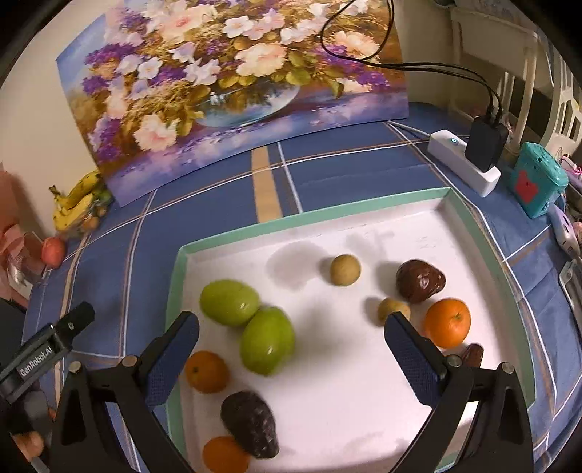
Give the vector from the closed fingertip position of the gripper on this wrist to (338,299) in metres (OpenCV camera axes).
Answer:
(0.039, 0.005, 0.049)

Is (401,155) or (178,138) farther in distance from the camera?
(178,138)

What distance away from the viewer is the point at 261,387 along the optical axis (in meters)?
0.151

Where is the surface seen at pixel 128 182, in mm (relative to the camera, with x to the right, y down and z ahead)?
(-304, -127, 325)

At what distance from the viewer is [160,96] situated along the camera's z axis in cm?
24.3

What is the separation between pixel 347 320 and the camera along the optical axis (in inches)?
6.60

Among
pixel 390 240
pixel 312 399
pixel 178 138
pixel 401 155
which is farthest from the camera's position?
pixel 178 138

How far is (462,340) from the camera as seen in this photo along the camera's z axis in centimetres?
11.6

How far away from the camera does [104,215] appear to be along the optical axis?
14.24 inches

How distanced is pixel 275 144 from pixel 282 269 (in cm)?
22.9

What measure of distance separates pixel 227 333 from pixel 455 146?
358 mm

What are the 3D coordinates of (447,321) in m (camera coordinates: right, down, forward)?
(0.109, 0.049, 0.121)

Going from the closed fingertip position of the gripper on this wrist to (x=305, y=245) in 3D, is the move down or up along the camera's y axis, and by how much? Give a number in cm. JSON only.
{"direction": "up", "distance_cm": 4.1}

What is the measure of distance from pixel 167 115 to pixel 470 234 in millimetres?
433

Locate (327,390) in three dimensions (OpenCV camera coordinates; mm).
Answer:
(28, 104, 141)

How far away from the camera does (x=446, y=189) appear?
18.3 cm

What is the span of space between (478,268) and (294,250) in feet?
0.606

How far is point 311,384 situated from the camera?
0.146 meters

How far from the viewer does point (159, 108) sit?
25.6 centimetres

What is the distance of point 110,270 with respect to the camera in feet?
0.855

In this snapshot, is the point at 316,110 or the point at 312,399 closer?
the point at 312,399

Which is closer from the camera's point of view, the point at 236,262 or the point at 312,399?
the point at 312,399

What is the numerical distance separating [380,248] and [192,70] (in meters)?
0.353

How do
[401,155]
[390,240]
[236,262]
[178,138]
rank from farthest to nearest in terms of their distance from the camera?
[178,138]
[401,155]
[236,262]
[390,240]

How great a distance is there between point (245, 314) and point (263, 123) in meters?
0.290

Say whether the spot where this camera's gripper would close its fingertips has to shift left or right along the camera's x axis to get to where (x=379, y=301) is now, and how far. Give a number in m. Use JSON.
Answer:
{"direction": "right", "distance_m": 0.073}

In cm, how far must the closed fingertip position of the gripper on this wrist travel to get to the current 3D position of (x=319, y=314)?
5.4
